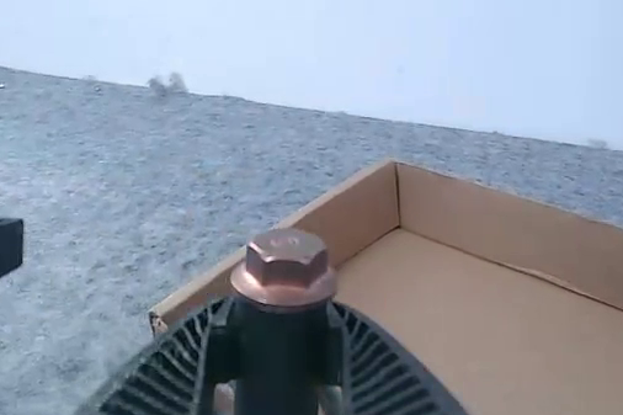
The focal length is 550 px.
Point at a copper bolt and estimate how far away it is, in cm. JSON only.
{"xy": [285, 273], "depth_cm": 10.9}
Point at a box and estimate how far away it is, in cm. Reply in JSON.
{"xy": [553, 317], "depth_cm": 23.8}
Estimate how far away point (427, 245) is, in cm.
28.4
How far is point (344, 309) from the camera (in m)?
0.120
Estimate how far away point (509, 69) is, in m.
0.388
